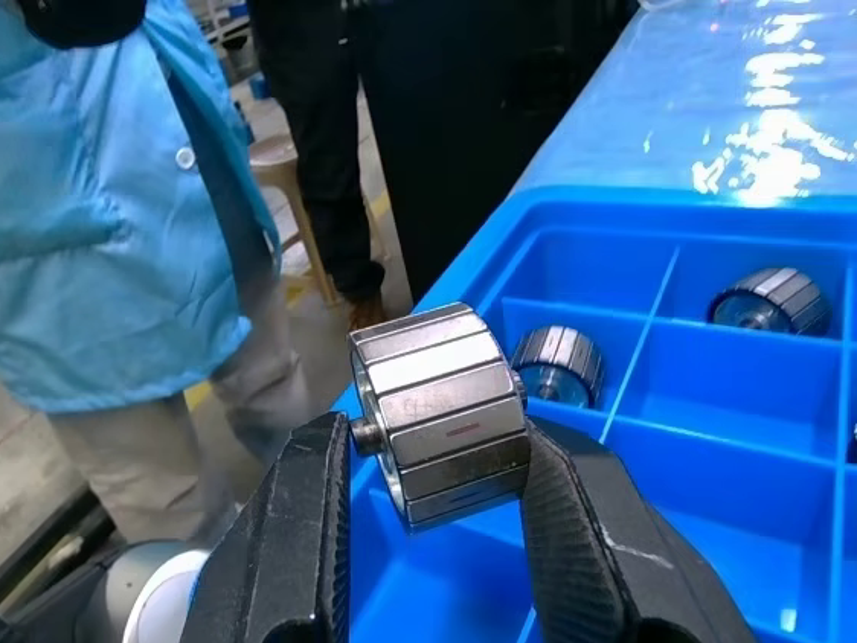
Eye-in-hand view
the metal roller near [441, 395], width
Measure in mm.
27 millimetres.
